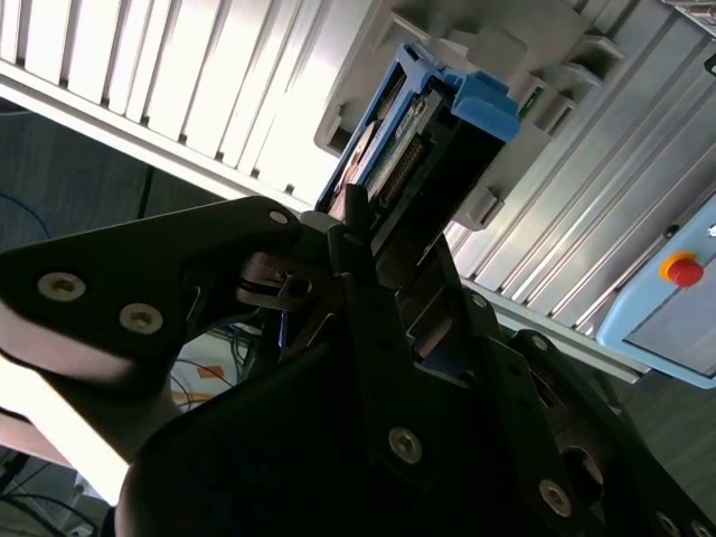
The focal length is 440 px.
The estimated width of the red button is three centimetres.
